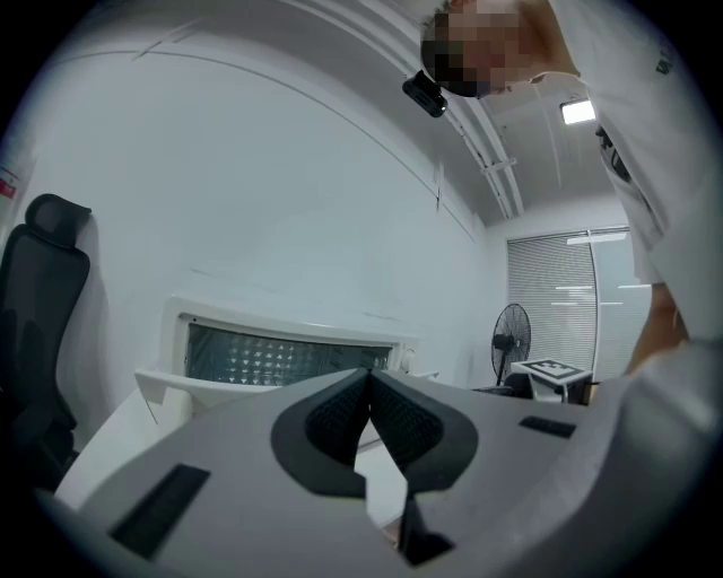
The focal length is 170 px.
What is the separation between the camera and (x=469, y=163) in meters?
1.71

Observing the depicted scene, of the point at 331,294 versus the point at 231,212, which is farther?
the point at 331,294

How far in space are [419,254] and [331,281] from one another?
0.67 meters

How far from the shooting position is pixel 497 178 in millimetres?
1351

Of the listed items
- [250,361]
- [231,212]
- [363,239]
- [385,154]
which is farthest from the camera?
[385,154]

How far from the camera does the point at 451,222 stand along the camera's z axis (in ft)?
4.68

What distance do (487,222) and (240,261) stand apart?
285.5 centimetres

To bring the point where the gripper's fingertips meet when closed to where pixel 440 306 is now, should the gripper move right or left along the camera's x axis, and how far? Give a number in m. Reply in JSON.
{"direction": "right", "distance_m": 0.589}

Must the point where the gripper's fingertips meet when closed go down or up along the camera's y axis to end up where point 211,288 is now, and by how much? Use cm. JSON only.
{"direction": "up", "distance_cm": 5.1}

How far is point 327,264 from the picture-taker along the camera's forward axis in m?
0.73

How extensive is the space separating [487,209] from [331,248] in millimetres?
2638

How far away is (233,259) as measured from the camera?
51.1 centimetres

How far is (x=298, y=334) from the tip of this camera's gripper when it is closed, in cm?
12.9

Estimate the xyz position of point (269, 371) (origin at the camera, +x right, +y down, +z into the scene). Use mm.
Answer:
(-244, 220, 384)

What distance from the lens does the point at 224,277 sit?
49.3cm

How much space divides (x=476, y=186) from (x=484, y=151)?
107.3 cm

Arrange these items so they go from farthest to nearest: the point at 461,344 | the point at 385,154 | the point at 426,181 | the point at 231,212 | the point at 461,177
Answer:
the point at 461,177 → the point at 461,344 → the point at 426,181 → the point at 385,154 → the point at 231,212

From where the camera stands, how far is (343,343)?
249 mm

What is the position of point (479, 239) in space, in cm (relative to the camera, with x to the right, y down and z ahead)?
(147.4, -61.0, 187.4)

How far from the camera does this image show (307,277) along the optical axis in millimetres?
675

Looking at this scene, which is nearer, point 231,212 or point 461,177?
point 231,212

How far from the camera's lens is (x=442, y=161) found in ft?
4.79

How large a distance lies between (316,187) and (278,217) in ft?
0.77

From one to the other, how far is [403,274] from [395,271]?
7.3cm

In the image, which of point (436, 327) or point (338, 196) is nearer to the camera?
point (338, 196)

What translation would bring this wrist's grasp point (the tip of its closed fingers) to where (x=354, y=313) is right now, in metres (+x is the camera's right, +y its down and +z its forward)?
(-0.051, 0.068, 0.691)

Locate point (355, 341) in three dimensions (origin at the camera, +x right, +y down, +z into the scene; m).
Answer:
(-0.012, 0.083, 0.256)
